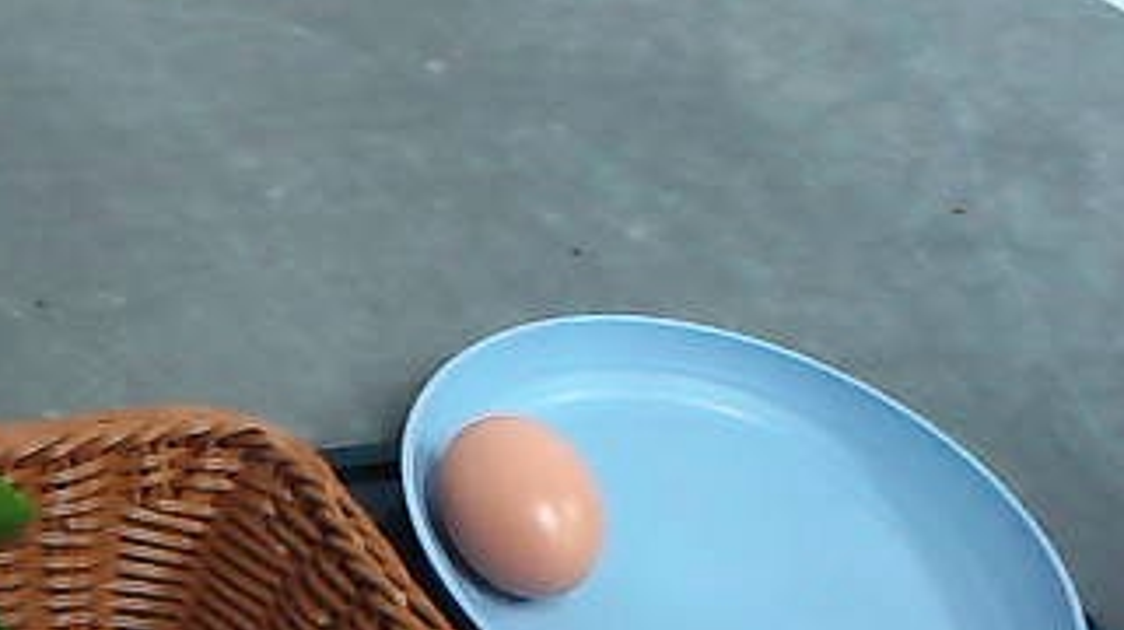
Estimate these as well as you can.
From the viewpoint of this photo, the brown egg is 44.3 centimetres away.
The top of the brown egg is 4.4 centimetres above the tabletop.
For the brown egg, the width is 5.2 centimetres.
